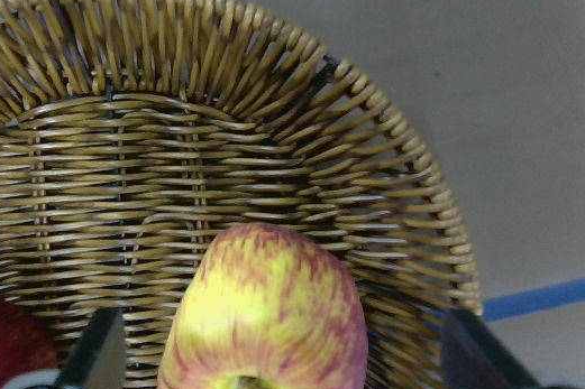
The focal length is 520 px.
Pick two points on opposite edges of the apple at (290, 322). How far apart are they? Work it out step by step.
True span ≈ 5.8 cm
Edges: (173, 322), (365, 322)
Span in the image = 365 − 173 = 192 px
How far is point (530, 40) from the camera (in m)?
0.21
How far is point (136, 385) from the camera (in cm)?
20.8
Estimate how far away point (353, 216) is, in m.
0.20
